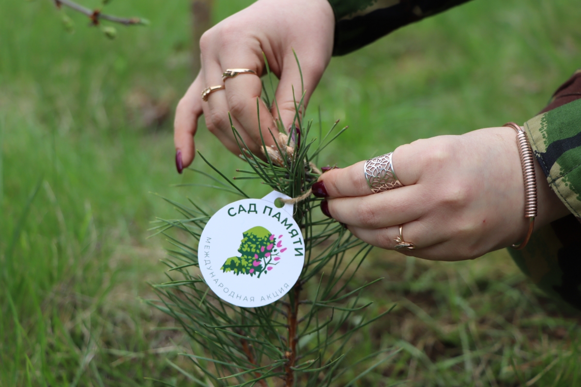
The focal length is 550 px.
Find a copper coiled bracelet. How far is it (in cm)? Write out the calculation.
Position in the image: (527, 179)
Edge pixels: (517, 125), (523, 247)
Size in the image = √((523 - 517)² + (247 - 125)²) = 122 px
Actual size ≈ 6.2 cm
Depth = focal length × actual size / size in the image = 550 × 6.2 / 122 = 28.0 cm
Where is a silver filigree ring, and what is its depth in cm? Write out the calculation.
Position in the image: (381, 174)
Edge pixels: (374, 157), (387, 189)
Size in the image = √((387 - 374)² + (189 - 157)²) = 35 px
Actual size ≈ 1.7 cm
Depth = focal length × actual size / size in the image = 550 × 1.7 / 35 = 26.7 cm
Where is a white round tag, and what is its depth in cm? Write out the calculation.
Position in the image: (252, 251)
Edge pixels: (227, 301), (279, 193)
Size in the image = √((279 - 227)² + (301 - 193)²) = 120 px
Actual size ≈ 6.4 cm
Depth = focal length × actual size / size in the image = 550 × 6.4 / 120 = 29.3 cm
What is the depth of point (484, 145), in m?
0.274
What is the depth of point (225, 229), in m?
0.297
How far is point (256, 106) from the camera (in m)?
0.317
